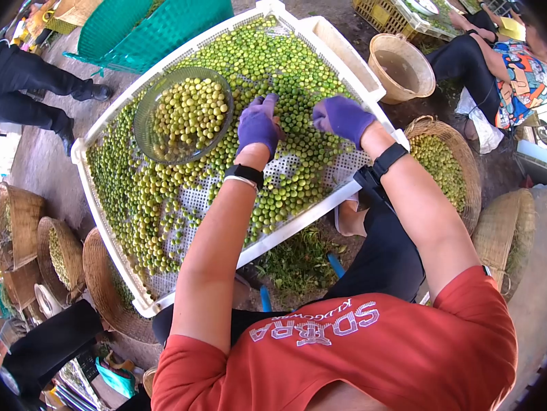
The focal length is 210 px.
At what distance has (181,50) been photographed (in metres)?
0.432

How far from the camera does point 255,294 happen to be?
2.608 ft

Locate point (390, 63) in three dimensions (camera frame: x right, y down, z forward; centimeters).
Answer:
(50.0, -59.4, 63.3)

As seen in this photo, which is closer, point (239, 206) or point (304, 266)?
point (239, 206)

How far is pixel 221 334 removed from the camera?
0.240m

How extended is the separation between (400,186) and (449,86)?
1.089m

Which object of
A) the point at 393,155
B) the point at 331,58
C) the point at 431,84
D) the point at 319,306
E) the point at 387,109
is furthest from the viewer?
the point at 387,109

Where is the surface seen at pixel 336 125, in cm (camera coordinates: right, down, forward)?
(10.7, -13.5, 32.7)

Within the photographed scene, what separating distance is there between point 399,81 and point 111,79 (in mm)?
1507

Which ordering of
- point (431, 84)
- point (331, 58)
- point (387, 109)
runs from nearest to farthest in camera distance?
point (331, 58)
point (431, 84)
point (387, 109)

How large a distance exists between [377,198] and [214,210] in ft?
0.894

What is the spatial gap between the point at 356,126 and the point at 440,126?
642 millimetres

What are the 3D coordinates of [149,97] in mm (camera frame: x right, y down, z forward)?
(-316, -275, 415)

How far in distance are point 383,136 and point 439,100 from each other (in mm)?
950

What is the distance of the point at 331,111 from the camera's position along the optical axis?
32.6 centimetres

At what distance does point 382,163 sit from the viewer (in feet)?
0.936

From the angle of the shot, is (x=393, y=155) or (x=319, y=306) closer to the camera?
(x=393, y=155)

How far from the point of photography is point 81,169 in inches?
17.30

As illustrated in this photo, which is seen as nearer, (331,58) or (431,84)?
(331,58)

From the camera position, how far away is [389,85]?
1.998 ft

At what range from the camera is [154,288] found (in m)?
0.479

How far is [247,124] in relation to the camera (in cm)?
37.7

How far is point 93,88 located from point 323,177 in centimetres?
128.9
